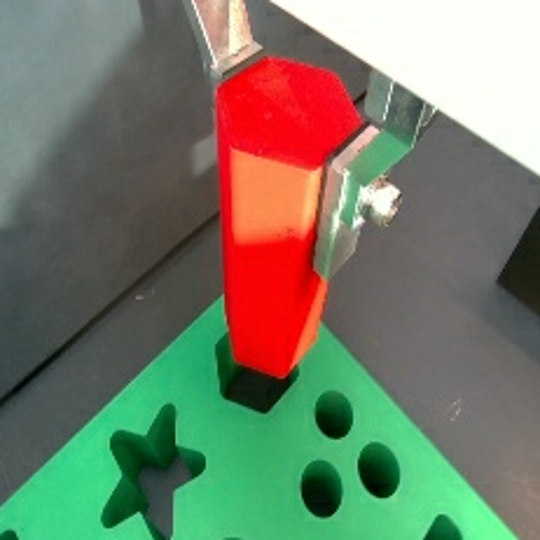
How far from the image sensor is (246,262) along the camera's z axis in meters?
0.141

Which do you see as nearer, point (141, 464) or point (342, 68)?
point (141, 464)

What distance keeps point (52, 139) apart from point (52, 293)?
0.295ft

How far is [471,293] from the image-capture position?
30.6 centimetres

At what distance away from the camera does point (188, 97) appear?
1.090ft

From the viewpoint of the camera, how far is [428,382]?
269 millimetres

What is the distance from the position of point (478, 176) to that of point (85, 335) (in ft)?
1.265

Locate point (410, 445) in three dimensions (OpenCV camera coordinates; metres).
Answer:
(0.076, 0.072, 0.198)

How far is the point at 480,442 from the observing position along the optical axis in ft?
0.810

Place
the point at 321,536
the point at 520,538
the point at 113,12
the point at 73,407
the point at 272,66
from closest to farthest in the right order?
the point at 272,66 < the point at 321,536 < the point at 520,538 < the point at 73,407 < the point at 113,12

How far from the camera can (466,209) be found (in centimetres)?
35.2

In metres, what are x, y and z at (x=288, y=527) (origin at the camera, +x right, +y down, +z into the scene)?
(0.009, 0.097, 0.180)

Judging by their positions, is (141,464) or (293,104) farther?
(141,464)

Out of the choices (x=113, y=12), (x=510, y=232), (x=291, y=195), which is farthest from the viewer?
(x=510, y=232)

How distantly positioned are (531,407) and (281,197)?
24.4cm

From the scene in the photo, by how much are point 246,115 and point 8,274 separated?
9.34 inches

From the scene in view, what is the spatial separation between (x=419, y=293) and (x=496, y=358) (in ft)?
0.215

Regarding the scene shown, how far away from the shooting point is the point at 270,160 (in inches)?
4.45

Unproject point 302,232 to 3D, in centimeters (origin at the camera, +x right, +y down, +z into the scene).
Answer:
(1.1, -1.0, 12.6)

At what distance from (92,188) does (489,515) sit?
311 mm

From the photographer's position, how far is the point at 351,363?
222mm

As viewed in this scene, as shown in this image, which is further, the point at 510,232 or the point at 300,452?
the point at 510,232

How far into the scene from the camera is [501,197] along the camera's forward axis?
14.09 inches
